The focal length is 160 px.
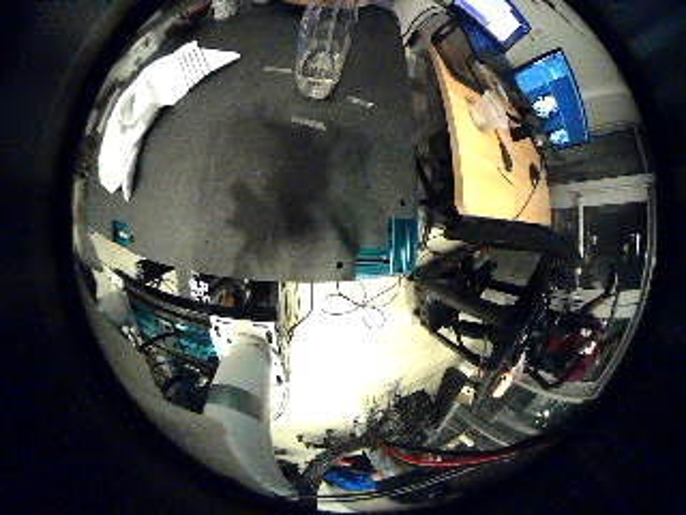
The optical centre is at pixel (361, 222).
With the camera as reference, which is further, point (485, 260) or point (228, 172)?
point (485, 260)

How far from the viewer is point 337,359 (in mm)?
998

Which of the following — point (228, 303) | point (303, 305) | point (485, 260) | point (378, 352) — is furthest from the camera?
point (485, 260)

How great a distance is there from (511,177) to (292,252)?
68.1 centimetres

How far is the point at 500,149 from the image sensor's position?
41.9 cm

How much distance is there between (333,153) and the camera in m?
0.213

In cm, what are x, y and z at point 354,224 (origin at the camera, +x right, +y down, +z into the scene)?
(-1.5, 0.8, 21.9)

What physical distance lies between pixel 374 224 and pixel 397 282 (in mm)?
1113

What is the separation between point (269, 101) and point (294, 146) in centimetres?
9.0

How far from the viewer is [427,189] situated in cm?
119.3

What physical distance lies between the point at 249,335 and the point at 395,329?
1.290 meters

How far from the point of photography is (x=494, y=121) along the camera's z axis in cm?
30.4

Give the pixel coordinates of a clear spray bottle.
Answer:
[322,43]

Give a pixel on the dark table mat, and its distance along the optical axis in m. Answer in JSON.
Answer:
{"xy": [269, 183], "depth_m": 0.181}

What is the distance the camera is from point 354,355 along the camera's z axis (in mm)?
1047

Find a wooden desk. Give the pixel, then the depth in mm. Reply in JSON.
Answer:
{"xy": [487, 151], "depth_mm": 378}

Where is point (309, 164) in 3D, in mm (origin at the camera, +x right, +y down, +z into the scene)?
(-74, -71, 201)

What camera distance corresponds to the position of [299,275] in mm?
189

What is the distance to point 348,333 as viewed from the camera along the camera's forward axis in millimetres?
1048

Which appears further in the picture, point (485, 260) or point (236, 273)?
point (485, 260)
